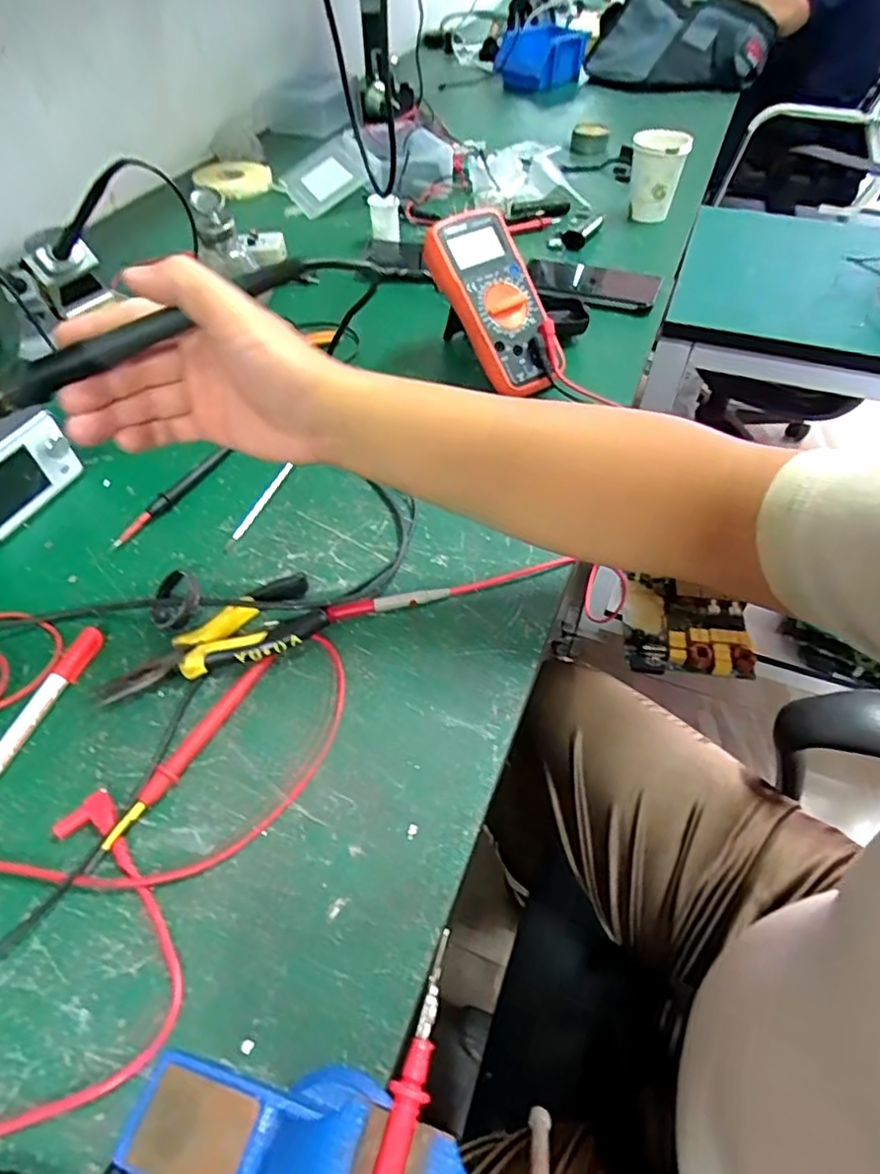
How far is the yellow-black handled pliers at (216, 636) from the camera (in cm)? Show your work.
Edge pixels: (102, 704), (307, 585)
Physical size parallel to the image plane ≈ 16.0 cm
Apparent size = sqrt((307 - 102)^2 + (704 - 585)^2) = 237 px
Focal length ≈ 620 px
Distance = focal length * physical size / apparent size = 620 * 16.0 / 237 = 41.9 cm
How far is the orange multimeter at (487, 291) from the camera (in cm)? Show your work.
Edge pixels: (451, 215), (538, 393)
Physical size parallel to the image plane ≈ 19.0 cm
Apparent size = sqrt((538 - 451)^2 + (393 - 215)^2) = 198 px
Distance = focal length * physical size / apparent size = 620 * 19.0 / 198 = 59.5 cm
